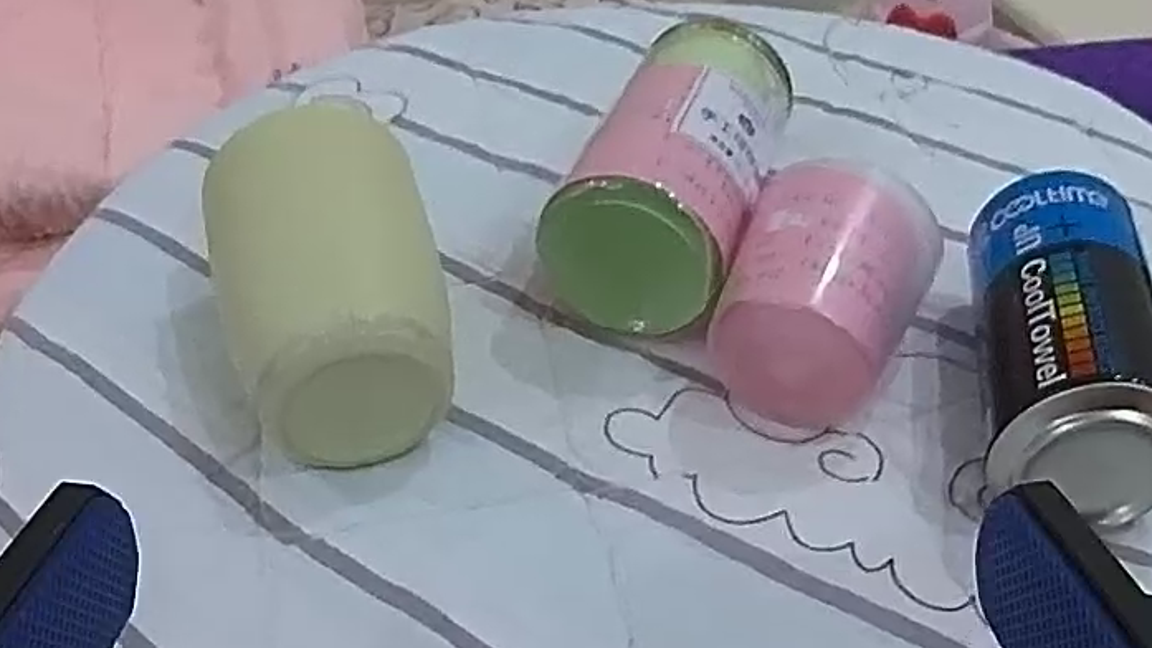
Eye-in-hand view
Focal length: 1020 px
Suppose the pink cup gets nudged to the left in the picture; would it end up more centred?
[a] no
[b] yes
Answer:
b
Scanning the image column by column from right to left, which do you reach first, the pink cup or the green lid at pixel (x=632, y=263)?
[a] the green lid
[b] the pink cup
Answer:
b
